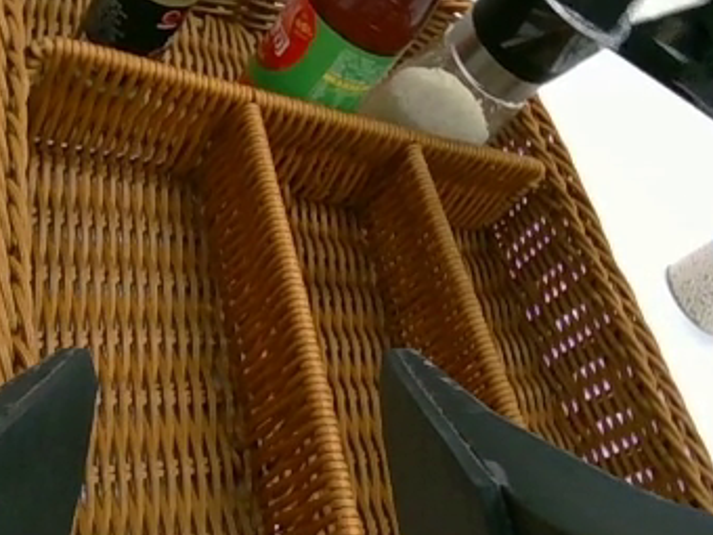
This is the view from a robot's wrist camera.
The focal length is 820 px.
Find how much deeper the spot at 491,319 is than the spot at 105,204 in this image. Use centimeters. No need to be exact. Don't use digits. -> nine centimetres
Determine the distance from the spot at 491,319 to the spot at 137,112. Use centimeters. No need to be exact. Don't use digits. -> twenty centimetres
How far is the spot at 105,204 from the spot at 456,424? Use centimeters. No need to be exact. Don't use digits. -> twenty-five centimetres
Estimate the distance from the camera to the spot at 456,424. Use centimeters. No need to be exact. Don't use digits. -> ten centimetres
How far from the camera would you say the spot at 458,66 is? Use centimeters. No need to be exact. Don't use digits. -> thirty-eight centimetres
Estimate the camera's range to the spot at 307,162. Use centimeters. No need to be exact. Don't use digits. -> thirty-seven centimetres
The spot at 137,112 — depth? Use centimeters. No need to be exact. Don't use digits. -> thirty-one centimetres
